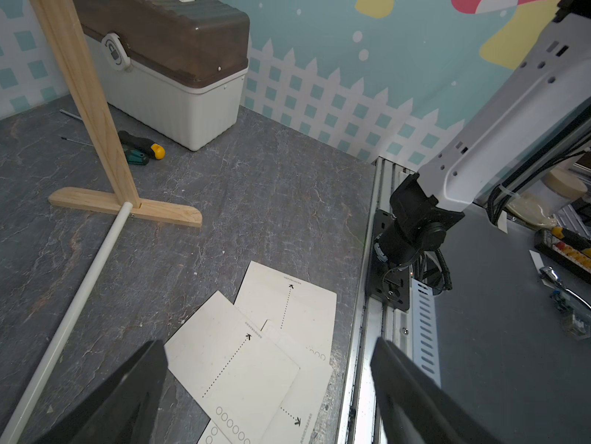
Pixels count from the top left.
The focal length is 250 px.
the white rod at x=23, y=412 alignment move from the gripper axis: 226 millimeters to the left / 168 millimeters down
end effector approach distance the white rod at x=23, y=412: 66 millimeters
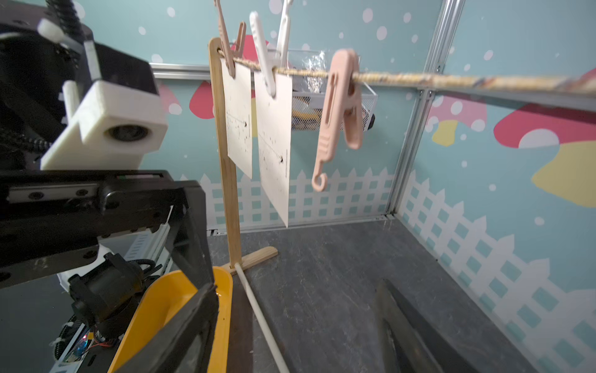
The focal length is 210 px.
the pink clothespin at x=342, y=108 alignment move from the gripper axis: 28 millimeters to the right / 69 millimeters up
end effector approach distance the white clothespin at x=268, y=61: 140 millimeters
